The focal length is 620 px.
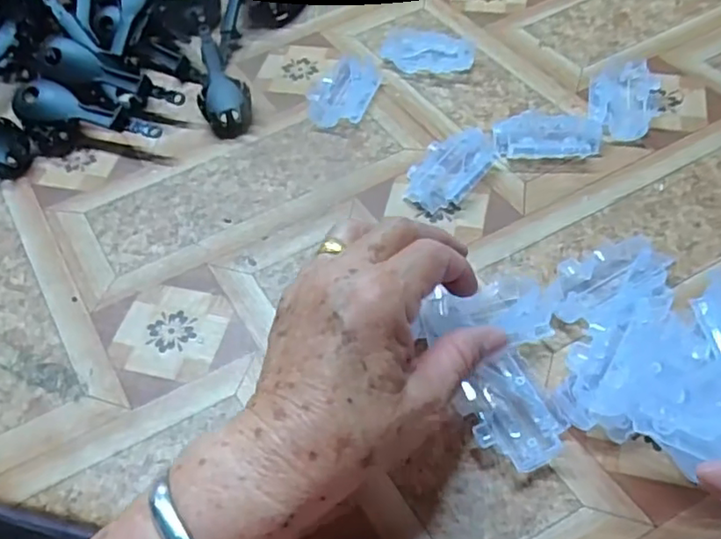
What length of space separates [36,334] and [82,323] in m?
0.027

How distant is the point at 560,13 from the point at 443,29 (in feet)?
0.313

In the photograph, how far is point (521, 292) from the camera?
1.138 ft

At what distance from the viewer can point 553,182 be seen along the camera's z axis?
398mm

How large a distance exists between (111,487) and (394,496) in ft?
0.467

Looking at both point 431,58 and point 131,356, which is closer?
point 131,356

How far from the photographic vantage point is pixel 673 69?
1.467 feet

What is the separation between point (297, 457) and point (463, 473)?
106 mm

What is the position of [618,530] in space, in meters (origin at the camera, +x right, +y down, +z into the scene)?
(0.116, 0.117, 0.279)

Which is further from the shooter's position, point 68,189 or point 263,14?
point 263,14

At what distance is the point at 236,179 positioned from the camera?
421mm

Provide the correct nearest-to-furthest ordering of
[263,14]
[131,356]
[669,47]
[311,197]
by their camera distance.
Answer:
[131,356] → [311,197] → [669,47] → [263,14]

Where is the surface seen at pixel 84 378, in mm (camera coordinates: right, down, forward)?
(-154, 61, 345)

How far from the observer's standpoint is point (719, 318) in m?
0.308

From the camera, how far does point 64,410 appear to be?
1.102 ft

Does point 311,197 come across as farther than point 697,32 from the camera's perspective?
No

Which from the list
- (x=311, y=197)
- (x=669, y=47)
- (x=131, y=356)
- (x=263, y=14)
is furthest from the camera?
(x=263, y=14)

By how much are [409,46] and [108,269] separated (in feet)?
0.903

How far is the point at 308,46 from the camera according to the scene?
496 mm

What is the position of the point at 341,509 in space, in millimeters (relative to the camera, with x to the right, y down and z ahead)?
(-9, 114, 294)

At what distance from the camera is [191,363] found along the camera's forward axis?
0.346m

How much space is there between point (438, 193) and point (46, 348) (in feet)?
0.826

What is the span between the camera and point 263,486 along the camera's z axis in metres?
0.229
